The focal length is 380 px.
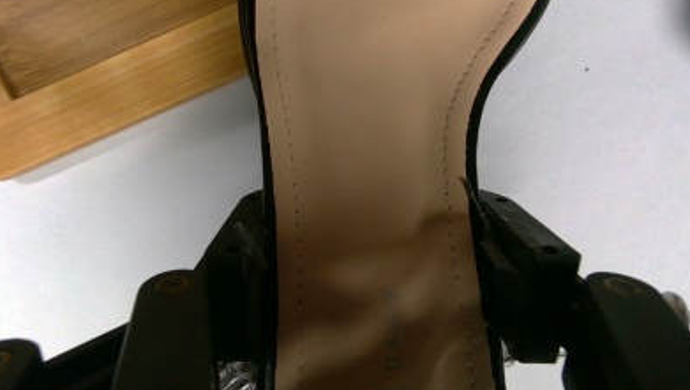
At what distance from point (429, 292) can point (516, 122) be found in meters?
0.093

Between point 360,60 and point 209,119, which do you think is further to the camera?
point 209,119

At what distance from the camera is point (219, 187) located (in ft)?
0.459

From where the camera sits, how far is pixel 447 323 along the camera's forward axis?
0.075 m

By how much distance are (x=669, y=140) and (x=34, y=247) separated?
9.57 inches

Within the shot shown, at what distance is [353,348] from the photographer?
0.240 ft

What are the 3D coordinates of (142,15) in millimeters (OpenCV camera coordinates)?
(-65, -58, 122)

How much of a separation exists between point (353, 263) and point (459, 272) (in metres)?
0.022

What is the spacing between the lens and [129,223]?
14.0 cm

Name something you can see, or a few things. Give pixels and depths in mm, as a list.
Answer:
- insole (375, 165): 76 mm

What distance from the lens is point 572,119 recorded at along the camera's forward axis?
143 mm

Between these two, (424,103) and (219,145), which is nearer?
(424,103)

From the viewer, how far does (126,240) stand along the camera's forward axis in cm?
14.1

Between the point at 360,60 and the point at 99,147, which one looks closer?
the point at 360,60

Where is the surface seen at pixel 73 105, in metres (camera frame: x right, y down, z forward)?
(-0.087, -0.029, 0.122)

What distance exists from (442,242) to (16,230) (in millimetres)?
152

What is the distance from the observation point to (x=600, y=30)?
13.8 centimetres

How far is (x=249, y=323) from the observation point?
7.0 cm
